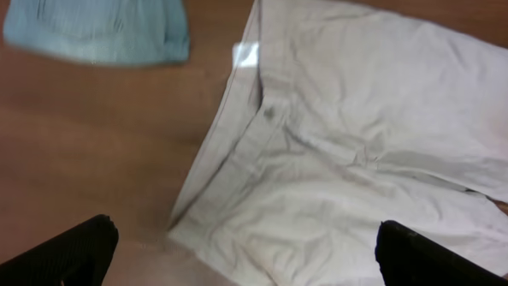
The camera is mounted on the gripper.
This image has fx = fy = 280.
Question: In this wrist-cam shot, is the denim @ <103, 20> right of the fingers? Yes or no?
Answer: No

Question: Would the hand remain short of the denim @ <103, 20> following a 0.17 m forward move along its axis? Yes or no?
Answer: Yes

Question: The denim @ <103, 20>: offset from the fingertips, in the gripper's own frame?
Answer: 0.213 m left / 0.041 m up / 0.371 m forward

